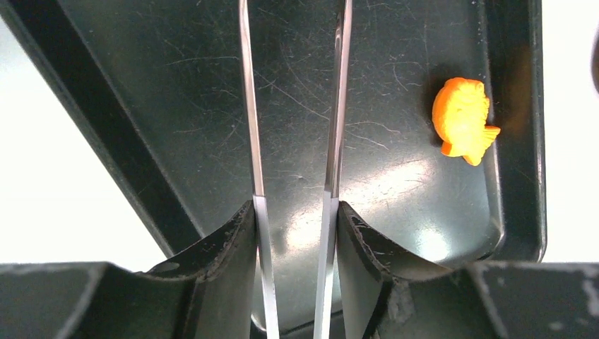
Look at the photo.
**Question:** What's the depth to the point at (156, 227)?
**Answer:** Roughly 177 mm

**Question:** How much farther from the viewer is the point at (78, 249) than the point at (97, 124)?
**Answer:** Roughly 46 mm

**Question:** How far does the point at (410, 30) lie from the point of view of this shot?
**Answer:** Roughly 173 mm

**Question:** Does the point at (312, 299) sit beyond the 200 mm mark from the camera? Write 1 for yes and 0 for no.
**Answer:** 1

